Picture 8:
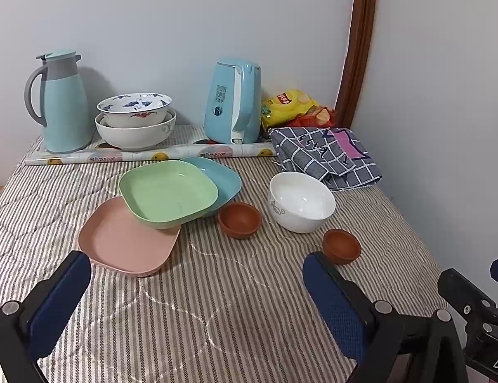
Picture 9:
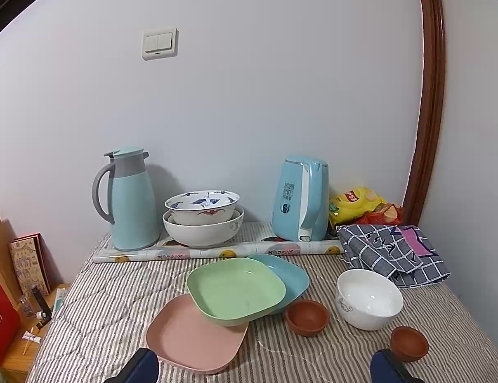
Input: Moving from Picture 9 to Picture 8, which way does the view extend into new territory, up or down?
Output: down
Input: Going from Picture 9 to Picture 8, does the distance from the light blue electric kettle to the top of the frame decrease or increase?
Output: decrease
